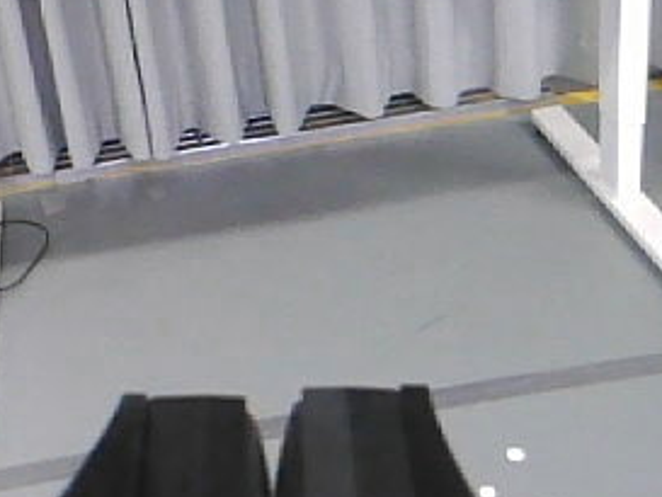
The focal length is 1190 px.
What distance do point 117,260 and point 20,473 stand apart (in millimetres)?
503

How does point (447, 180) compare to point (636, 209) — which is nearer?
point (636, 209)

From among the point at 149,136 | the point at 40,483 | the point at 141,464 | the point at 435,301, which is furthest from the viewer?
the point at 149,136

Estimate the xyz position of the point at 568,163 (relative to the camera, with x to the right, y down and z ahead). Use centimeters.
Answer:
(41.0, -14.9, 208.0)

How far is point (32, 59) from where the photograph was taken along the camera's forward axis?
2.065m

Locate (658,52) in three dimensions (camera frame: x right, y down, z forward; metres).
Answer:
(0.630, -0.381, 2.322)

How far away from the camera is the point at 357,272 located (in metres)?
1.846

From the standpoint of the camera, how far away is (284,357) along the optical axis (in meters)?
1.673

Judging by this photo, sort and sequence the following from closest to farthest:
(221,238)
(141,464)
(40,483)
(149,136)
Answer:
(141,464), (40,483), (221,238), (149,136)

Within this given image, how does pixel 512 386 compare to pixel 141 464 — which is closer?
pixel 141 464

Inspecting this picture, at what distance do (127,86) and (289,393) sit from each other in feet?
2.515

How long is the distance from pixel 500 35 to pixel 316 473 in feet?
7.207

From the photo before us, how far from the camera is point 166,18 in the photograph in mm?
2085

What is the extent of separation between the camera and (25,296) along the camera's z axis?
1861 millimetres

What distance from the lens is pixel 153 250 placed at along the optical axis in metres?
1.950

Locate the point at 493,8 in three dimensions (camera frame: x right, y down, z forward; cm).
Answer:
(30.5, -45.2, 223.0)

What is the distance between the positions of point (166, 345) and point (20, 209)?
542 mm

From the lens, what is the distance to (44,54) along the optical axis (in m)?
2.072

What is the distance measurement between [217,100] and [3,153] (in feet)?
1.356

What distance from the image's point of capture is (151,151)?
2.171 m

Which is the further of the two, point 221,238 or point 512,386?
point 221,238

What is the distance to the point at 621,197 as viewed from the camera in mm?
1921

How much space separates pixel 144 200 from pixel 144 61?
9.67 inches
